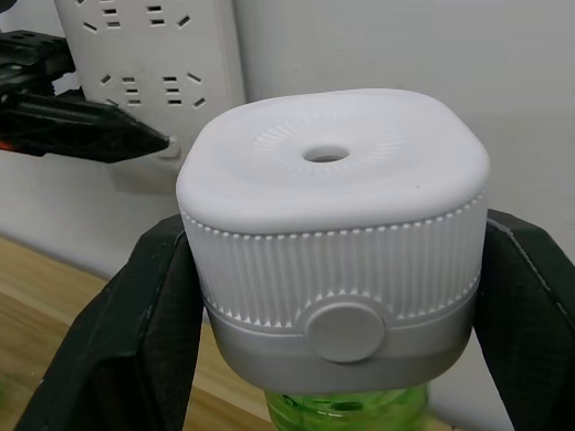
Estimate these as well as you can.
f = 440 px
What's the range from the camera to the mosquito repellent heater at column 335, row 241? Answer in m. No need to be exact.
Somewhere near 0.06 metres.
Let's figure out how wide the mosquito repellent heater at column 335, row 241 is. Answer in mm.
50 millimetres wide.
